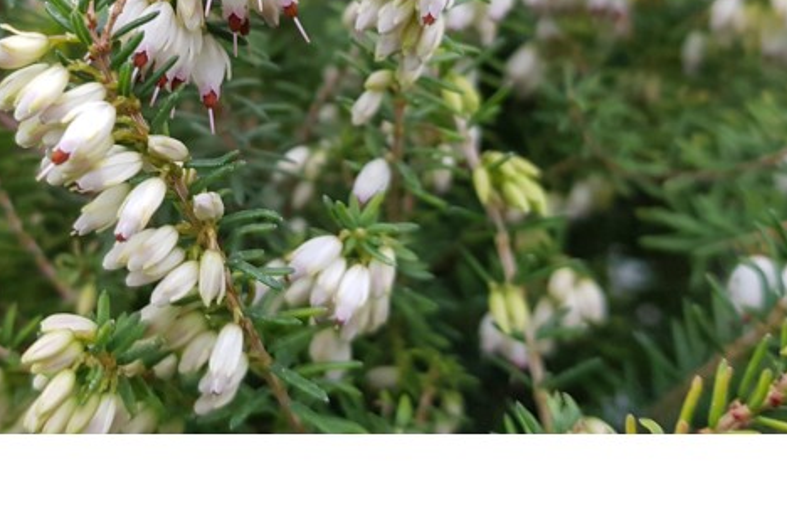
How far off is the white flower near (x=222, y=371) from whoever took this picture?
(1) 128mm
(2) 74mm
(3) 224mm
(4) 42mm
(1) 128mm
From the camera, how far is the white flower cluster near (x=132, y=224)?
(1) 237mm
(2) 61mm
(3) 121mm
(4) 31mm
(3) 121mm
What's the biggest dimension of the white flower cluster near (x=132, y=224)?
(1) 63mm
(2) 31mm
(2) 31mm
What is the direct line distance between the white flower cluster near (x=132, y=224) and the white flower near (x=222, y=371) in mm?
16mm
